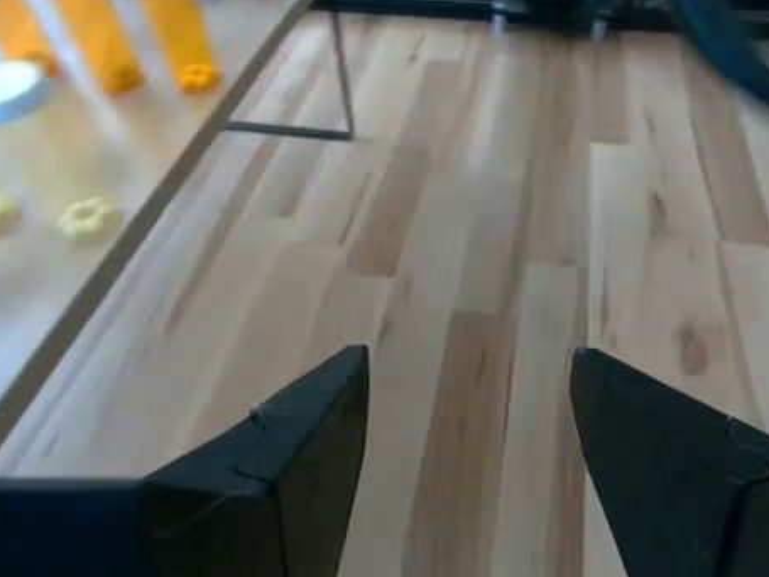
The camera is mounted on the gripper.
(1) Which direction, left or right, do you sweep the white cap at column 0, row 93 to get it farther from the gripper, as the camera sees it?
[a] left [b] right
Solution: a
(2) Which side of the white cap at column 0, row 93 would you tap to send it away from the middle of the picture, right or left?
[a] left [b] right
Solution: b
